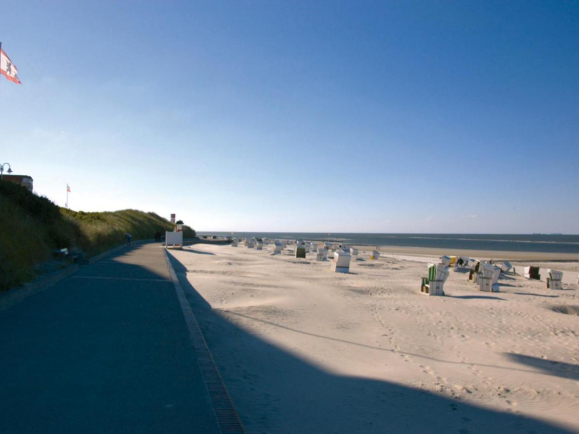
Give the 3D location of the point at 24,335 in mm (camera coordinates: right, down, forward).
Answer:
(-3315, 1485, 5206)

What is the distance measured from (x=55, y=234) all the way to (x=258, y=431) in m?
12.9

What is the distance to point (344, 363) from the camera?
6244 mm

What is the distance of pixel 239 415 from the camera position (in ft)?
12.8

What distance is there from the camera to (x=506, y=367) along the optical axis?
668cm

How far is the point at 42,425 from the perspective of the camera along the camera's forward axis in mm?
2957

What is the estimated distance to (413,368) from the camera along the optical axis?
20.6 feet

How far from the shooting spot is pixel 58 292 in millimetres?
8390

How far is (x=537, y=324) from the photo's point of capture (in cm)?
995

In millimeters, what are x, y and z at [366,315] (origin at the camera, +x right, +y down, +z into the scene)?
(1764, 2273, 9836)

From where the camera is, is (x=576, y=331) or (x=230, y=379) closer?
(x=230, y=379)

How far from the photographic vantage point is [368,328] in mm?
8642

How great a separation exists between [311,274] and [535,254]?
42.7 m

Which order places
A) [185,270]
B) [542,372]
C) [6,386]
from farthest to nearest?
1. [185,270]
2. [542,372]
3. [6,386]

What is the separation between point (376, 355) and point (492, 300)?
25.2ft

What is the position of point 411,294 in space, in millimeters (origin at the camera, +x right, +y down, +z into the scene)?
(3812, 2440, 13444)

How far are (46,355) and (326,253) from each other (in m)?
24.0

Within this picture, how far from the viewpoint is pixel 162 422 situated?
10.2 ft

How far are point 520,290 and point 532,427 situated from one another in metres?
13.2

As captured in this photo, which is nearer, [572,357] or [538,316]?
[572,357]

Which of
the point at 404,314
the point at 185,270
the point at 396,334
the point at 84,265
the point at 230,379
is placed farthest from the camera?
the point at 185,270

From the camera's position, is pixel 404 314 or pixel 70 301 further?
pixel 404 314

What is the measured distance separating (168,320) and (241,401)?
8.35 ft
